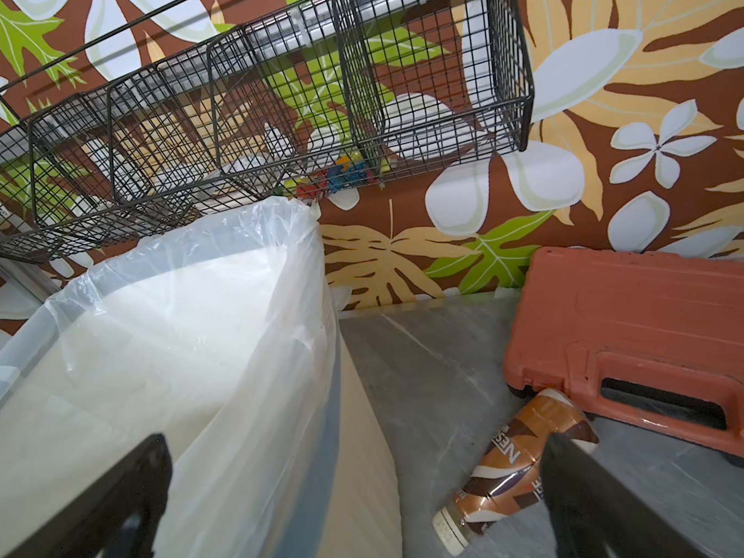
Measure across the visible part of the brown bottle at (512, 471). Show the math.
Physical size ≈ 16.3 cm
Edge pixels: (441, 540), (578, 409)
Size in pixels = √((578 − 441)² + (540 − 409)²) = 190 px
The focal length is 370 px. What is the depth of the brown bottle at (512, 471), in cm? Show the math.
Depth = focal length × physical size / size in pixels = 370 × 16.3 / 190 = 31.7 cm
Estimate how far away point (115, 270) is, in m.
0.31
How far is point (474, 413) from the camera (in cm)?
41.9
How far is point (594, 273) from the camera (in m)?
0.43
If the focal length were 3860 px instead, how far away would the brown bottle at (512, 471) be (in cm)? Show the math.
Depth = focal length × physical size / size in pixels = 3860 × 16.3 / 190 = 331.1 cm
